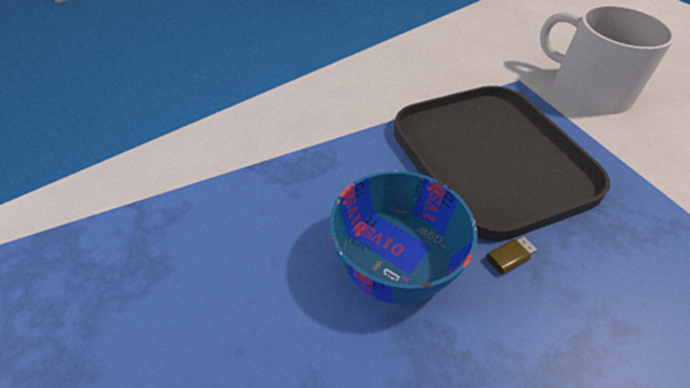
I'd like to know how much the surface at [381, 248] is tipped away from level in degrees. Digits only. 0
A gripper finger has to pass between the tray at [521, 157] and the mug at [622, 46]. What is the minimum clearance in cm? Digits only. 5.4
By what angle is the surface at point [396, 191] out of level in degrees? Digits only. 76
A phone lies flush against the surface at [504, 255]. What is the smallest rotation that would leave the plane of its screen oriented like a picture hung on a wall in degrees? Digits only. 89
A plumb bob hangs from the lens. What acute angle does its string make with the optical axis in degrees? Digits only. 42
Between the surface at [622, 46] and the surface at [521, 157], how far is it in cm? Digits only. 14.1
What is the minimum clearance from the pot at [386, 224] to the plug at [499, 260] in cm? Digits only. 2.5
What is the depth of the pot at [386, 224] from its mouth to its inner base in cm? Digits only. 3.6
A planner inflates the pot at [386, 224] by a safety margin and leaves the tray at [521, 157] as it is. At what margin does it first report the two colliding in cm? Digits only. 1.6
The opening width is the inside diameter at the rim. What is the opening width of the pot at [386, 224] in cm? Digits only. 9.8
